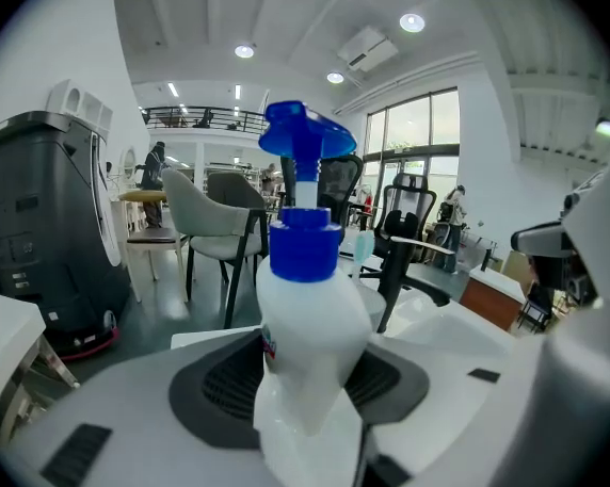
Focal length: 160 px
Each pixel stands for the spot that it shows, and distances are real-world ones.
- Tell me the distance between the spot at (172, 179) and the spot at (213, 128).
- About 17.7ft.
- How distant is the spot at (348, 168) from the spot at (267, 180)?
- My estimate is 12.8ft.
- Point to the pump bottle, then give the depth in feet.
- (312, 328), 0.2ft
